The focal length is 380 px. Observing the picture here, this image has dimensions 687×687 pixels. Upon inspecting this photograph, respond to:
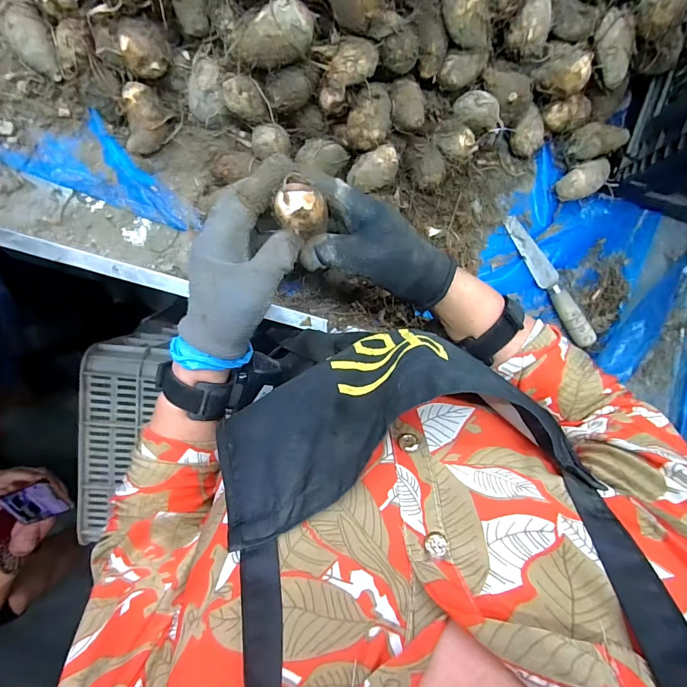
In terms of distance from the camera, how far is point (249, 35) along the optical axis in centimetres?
34.3

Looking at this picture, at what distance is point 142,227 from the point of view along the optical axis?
1.523ft

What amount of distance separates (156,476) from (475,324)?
0.956ft

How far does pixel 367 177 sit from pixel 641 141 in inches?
13.21

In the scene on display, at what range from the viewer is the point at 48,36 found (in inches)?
16.13

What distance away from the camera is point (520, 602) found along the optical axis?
0.166 m

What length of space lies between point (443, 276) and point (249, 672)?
272mm

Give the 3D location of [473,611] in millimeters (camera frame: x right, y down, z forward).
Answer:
(58, 119, 163)

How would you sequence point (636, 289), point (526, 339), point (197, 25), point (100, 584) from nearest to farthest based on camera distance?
point (100, 584) → point (526, 339) → point (197, 25) → point (636, 289)

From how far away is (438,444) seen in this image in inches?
9.12

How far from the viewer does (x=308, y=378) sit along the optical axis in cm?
27.6

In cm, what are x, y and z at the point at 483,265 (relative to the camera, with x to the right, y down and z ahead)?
(18.8, -10.3, 50.4)

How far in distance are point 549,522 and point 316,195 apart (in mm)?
252

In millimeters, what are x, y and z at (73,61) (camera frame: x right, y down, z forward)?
(-264, -275, 386)

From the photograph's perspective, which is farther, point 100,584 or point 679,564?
point 100,584

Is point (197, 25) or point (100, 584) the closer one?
point (100, 584)

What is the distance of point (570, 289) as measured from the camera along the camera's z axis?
523 mm

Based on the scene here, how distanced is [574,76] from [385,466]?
0.475 meters

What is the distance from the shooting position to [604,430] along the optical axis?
0.287 meters

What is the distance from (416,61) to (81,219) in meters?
0.413

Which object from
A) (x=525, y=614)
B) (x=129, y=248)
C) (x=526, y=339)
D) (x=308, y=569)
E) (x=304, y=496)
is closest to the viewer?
(x=525, y=614)

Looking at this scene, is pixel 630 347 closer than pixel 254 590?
No

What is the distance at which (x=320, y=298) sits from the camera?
486 millimetres
